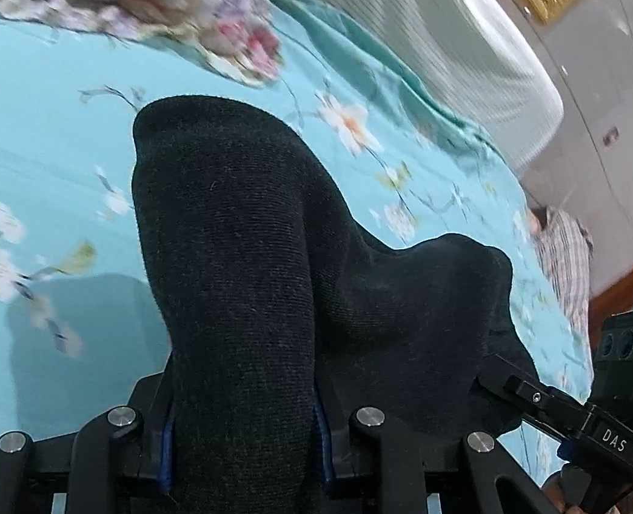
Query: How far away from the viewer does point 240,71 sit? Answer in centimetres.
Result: 37.6 cm
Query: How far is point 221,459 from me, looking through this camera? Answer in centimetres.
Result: 7.5 cm
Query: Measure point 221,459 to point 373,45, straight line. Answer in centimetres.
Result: 63.3 cm
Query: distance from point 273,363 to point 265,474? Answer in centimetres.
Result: 2.7 cm
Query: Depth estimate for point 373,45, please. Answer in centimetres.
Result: 55.2 cm
